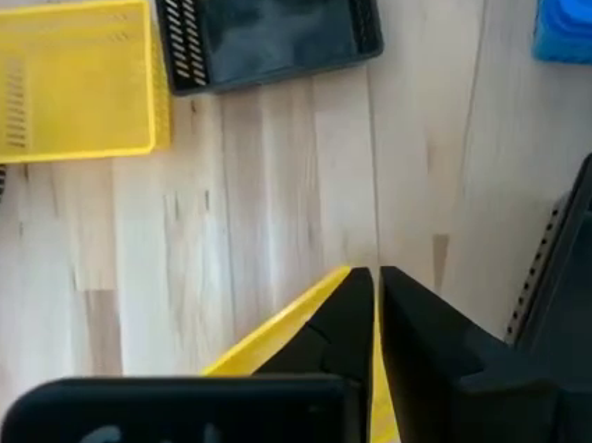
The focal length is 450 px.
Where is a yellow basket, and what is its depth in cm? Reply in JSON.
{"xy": [63, 94], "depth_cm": 38.6}
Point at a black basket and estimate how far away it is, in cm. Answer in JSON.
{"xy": [269, 18], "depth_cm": 37.1}
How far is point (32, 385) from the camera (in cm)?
38.6
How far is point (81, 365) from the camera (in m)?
0.382
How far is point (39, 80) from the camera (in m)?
0.388
